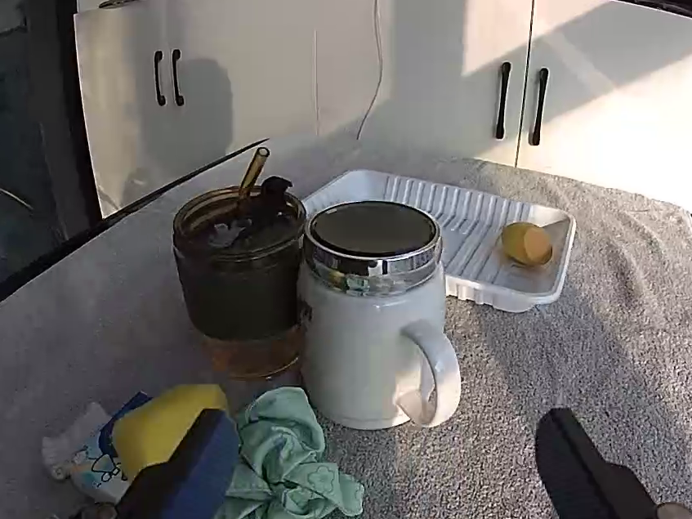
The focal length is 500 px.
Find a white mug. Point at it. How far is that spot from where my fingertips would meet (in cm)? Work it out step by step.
Where the fingertips would meet: at (388, 422), depth ~ 12.9 cm
White mug: at (375, 347), depth ~ 26.8 cm
Forward = object depth - fingertip depth = 26.8 - 12.9 = 13.9 cm
Right of the fingertips ~ -0.6 cm
Down from the fingertips ~ -0.3 cm
Straight-line distance = sqrt(forward**2 + right**2 + down**2) = sqrt(13.9**2 + (-0.6)**2 + (-0.3)**2) = 13.9 cm
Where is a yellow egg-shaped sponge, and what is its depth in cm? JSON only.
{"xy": [528, 243], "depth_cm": 45.7}
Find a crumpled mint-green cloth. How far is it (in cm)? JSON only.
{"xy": [285, 478], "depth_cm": 21.6}
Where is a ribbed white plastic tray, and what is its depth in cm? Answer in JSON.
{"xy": [465, 224], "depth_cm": 55.3}
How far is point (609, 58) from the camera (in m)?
0.672
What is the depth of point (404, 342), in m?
0.269
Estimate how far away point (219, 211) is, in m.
0.322
